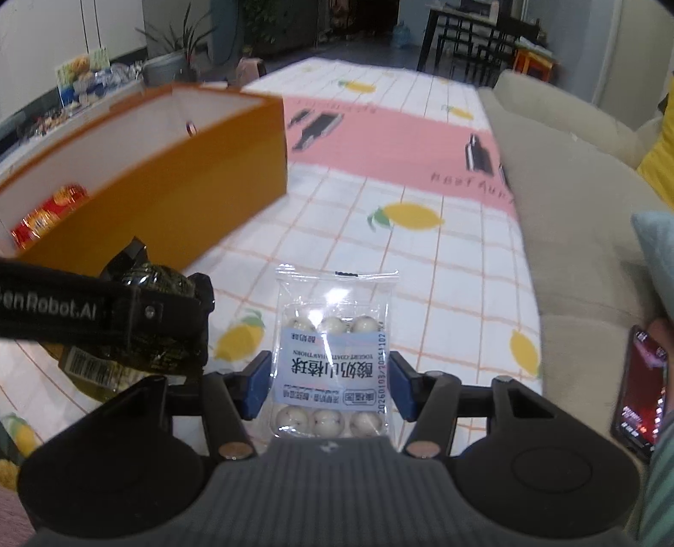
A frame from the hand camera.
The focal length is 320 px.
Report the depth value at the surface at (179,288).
approx. 142 mm
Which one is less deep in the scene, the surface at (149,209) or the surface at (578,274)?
the surface at (149,209)
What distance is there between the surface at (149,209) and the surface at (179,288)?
approx. 102 mm
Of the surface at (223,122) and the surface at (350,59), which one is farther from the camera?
the surface at (350,59)
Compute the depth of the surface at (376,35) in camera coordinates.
approx. 4292 mm
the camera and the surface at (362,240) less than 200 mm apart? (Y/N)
N
